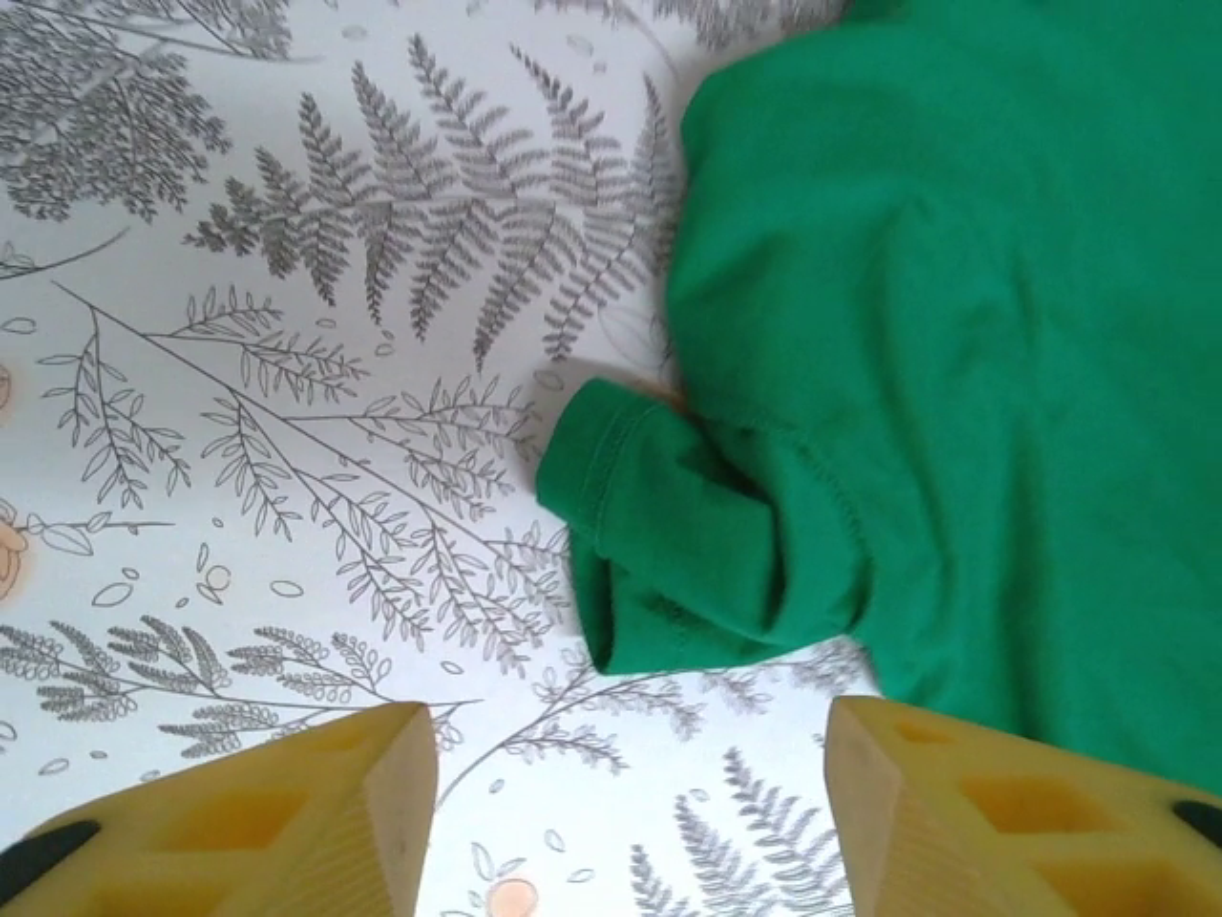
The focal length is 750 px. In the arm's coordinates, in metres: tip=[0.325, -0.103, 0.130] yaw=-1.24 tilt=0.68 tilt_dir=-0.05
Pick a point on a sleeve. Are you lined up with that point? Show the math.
Sleeve: at (669, 554)
Spot straight below the gripper: (506, 656)
Offset right in the image ≈ 0.038 m
Offset up in the image ≈ 0.026 m
Image right, in the arm's axes = (cos(yaw), sin(yaw)) = (cos(-1.24), sin(-1.24)) = (0.325, -0.946)
Image up, in the arm's axes = (-sin(yaw), cos(yaw)) = (0.946, 0.325)
Move = offset right × image right + offset up × image up = 0.038 × (0.325, -0.946) + 0.026 × (0.946, 0.325) = (0.037, -0.027) m
Target = tip + move = (0.325, -0.103) + (0.037, -0.027) = (0.362, -0.130) m
Length of the move = √(0.037² + (-0.027)²) = 0.046 m
Lined up (within 0.02 m)? 0.046 ≥ 0.02, so no
